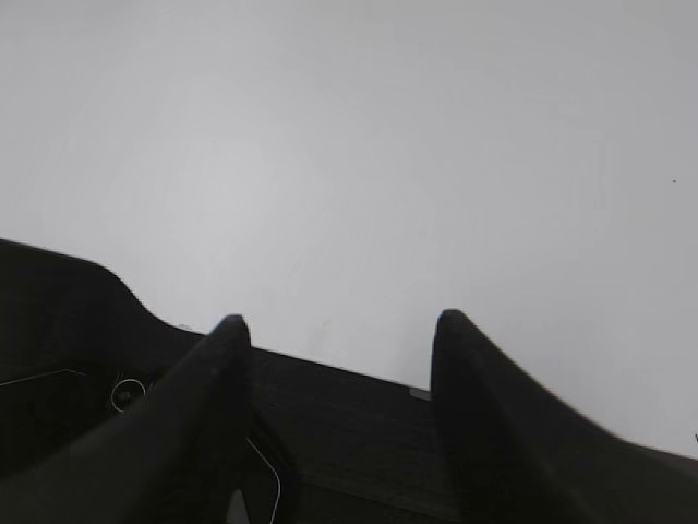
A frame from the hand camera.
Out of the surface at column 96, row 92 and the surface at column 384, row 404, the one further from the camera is the surface at column 384, row 404.
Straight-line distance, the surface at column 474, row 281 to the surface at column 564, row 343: 5.9 cm.
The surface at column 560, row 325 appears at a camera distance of 30.4 cm.
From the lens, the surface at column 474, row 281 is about 30.9 cm away.
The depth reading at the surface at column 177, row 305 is 30.0 cm.
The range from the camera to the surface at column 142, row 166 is 32.0 cm.
